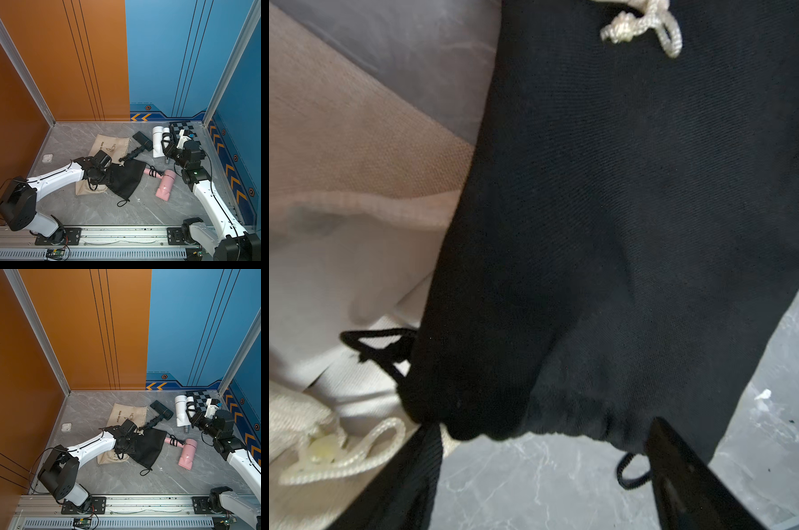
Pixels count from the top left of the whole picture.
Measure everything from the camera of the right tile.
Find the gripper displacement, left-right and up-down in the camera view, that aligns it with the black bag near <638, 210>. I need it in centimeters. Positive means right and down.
[4.1, -4.6]
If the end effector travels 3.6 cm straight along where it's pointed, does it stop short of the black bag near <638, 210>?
Yep
